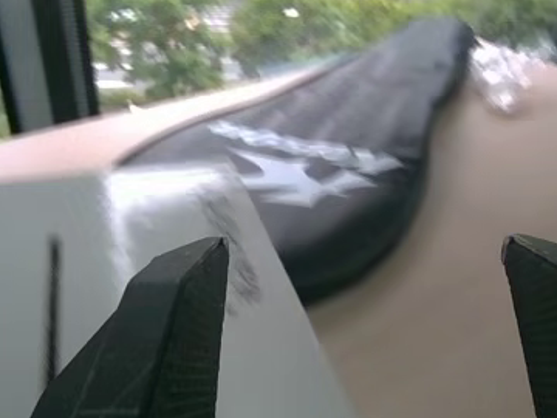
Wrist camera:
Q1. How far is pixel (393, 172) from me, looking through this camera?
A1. 42.5 cm

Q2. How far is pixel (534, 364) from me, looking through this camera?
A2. 9.3 cm

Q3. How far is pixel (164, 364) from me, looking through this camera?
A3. 6.7 cm

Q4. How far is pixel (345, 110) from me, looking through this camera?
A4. 50.9 cm

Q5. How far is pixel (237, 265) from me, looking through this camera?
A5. 17.1 cm

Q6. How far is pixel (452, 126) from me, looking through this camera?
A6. 55.7 cm

